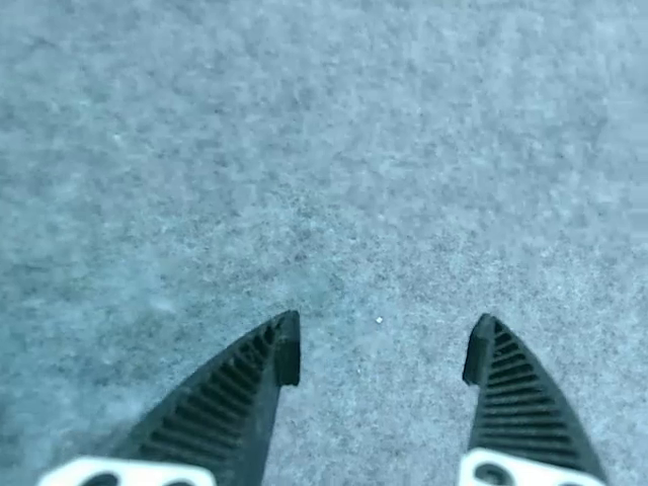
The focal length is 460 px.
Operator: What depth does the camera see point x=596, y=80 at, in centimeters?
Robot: approx. 19.6 centimeters
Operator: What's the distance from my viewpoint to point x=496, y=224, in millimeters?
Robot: approx. 170 millimeters
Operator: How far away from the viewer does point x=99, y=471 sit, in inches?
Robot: approx. 2.8 inches
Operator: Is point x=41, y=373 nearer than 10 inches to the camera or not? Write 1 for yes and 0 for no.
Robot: 1
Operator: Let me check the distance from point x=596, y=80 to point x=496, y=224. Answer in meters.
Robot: approx. 0.085 meters
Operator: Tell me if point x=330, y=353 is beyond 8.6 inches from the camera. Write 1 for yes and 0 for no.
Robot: 0
